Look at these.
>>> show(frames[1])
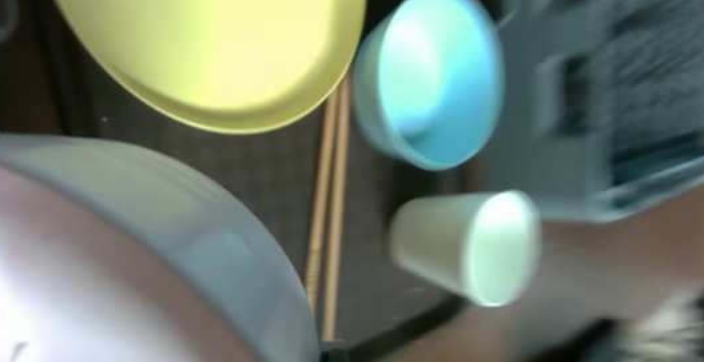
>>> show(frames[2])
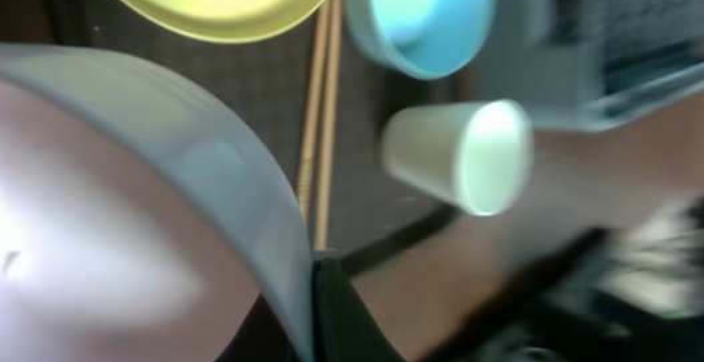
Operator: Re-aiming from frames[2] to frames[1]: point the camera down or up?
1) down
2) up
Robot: 2) up
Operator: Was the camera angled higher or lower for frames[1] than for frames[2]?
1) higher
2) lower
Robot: 1) higher
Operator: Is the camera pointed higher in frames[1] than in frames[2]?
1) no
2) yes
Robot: 2) yes
